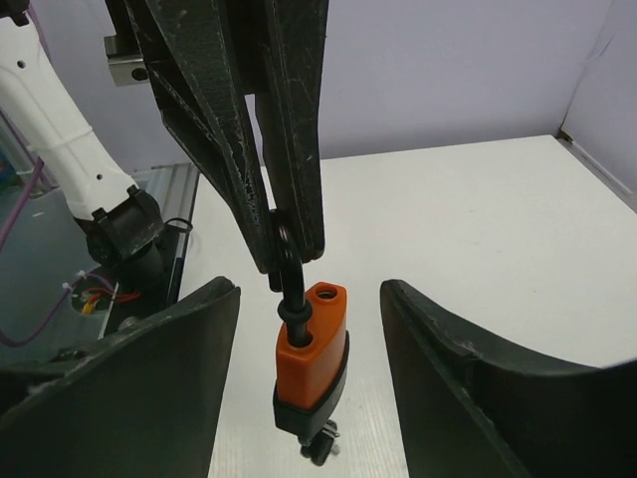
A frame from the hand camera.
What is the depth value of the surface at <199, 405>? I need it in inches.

3.9 in

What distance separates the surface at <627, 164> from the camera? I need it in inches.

25.7 in

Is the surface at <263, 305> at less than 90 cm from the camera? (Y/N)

Y

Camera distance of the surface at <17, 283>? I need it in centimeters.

56.7 cm

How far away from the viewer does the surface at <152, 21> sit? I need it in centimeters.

12.1 cm

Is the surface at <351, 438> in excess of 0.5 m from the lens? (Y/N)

N

